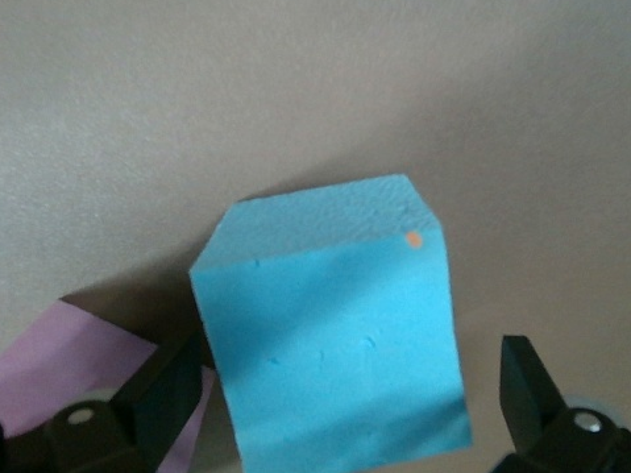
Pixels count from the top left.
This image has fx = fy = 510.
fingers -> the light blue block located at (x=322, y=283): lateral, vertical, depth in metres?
Left 0.004m, up 0.039m, back 0.043m
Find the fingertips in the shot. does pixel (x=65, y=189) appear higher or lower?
Higher
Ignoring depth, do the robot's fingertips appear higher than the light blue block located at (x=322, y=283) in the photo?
No
